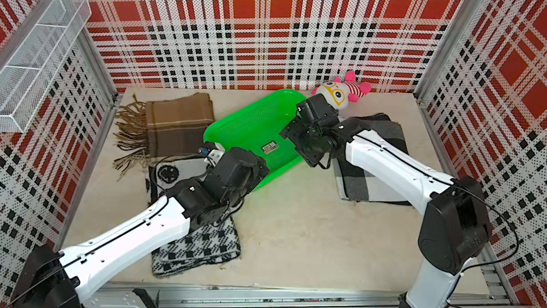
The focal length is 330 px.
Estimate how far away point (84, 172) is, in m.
1.075
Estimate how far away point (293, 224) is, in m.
0.917
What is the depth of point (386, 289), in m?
0.818
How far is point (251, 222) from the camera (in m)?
0.918
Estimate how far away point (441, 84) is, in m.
1.159
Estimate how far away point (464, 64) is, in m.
1.027
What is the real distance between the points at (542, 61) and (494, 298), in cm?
58.7
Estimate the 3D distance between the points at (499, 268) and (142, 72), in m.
1.273
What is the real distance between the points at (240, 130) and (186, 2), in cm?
42.5
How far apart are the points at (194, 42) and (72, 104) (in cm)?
43.6
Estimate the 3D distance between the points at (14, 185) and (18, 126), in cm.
22.4
